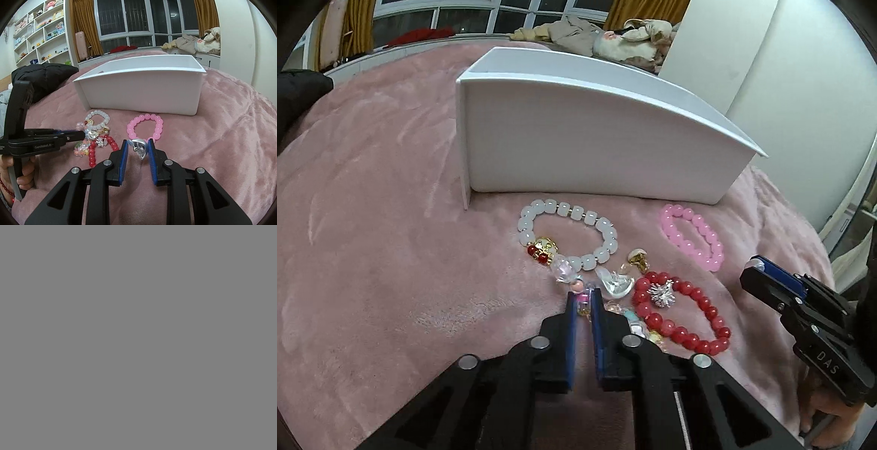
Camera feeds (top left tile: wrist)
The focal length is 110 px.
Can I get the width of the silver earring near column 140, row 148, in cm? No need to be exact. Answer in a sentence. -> In reality, the silver earring near column 140, row 148 is 2 centimetres wide.
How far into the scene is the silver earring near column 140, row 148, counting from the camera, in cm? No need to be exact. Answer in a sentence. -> Seen from the camera, the silver earring near column 140, row 148 lies at a depth of 11 centimetres.
